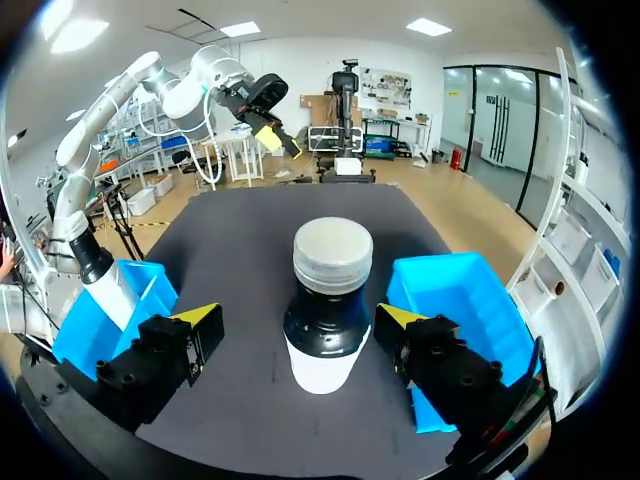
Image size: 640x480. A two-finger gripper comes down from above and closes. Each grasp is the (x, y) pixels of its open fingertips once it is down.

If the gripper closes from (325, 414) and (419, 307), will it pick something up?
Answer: No

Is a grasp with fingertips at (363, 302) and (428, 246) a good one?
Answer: No

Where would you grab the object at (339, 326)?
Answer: [[275, 287], [385, 295]]

